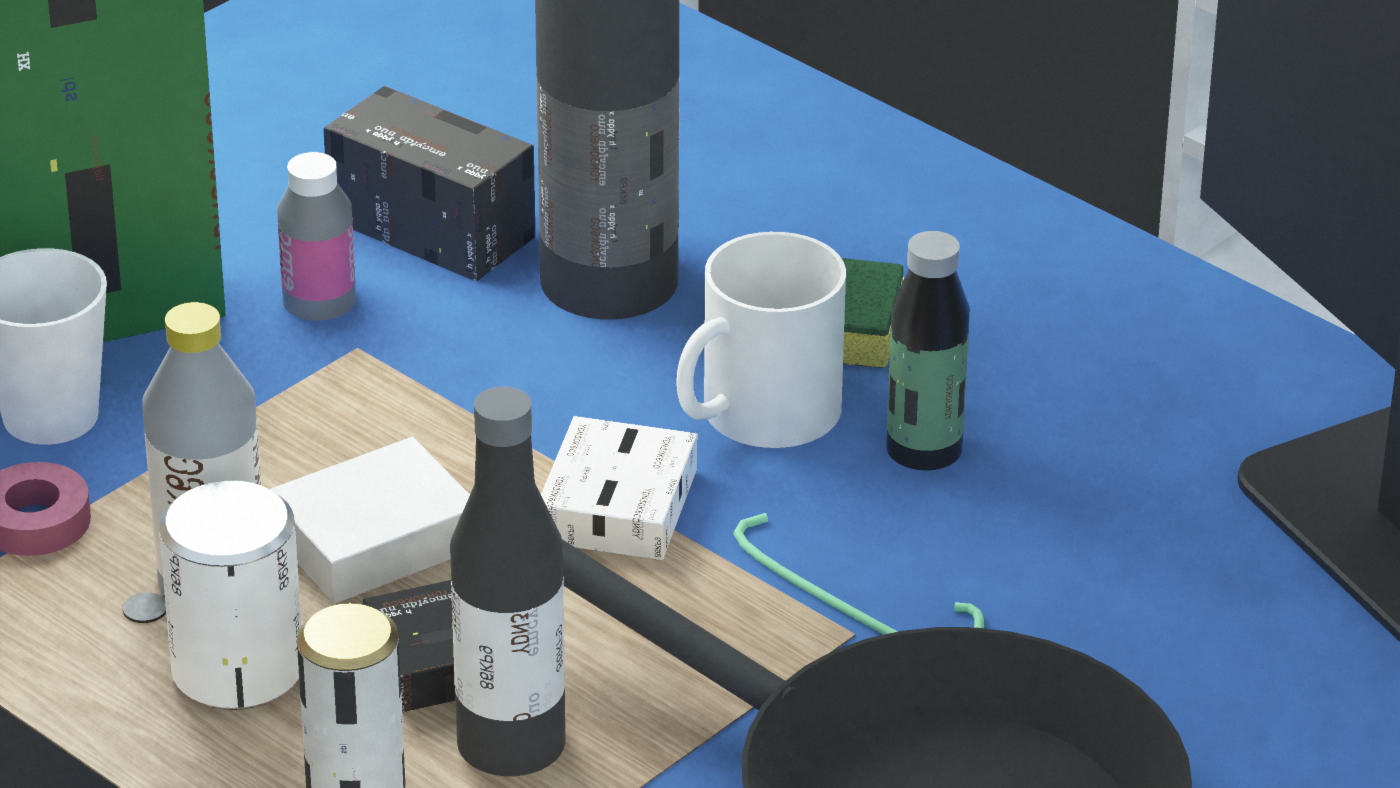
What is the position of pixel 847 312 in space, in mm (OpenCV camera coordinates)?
(91, -50, 2641)

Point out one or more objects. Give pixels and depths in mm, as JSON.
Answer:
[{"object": "can", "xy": [231, 594], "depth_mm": 2325}]

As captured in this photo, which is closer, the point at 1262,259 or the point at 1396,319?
the point at 1396,319

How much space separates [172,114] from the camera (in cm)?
258.7

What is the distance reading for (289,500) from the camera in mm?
2482

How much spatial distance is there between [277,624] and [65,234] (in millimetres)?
373

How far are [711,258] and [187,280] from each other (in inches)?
13.37

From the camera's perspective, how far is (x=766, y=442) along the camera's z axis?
2578mm

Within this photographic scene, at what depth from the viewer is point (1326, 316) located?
12.418 feet

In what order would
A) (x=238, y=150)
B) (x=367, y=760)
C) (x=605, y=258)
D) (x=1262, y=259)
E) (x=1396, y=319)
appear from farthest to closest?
(x=1262, y=259), (x=238, y=150), (x=605, y=258), (x=1396, y=319), (x=367, y=760)

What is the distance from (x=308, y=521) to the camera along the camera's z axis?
2466 millimetres

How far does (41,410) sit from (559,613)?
1.407 ft

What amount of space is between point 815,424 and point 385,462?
0.26 meters

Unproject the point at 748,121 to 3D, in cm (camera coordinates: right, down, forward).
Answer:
(3.3, -18.3, 287.4)

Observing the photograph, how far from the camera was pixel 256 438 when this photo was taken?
240.9 cm

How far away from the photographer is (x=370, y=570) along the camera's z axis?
245.6cm

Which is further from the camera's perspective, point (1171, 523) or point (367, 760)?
point (1171, 523)

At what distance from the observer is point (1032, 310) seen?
269.8cm
